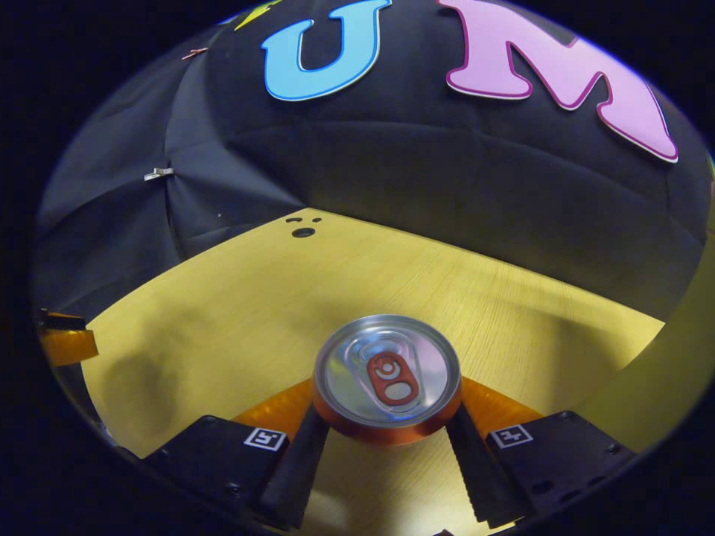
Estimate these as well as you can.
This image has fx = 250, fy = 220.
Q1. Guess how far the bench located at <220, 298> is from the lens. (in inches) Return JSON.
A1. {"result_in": 13.9}

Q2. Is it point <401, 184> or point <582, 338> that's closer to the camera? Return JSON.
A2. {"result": "point <582, 338>"}

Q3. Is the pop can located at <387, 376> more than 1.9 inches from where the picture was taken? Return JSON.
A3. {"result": true}

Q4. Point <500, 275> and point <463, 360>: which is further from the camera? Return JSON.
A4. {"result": "point <500, 275>"}

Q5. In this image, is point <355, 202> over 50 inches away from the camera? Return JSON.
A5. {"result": false}

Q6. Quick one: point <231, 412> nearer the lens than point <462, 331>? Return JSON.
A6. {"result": true}

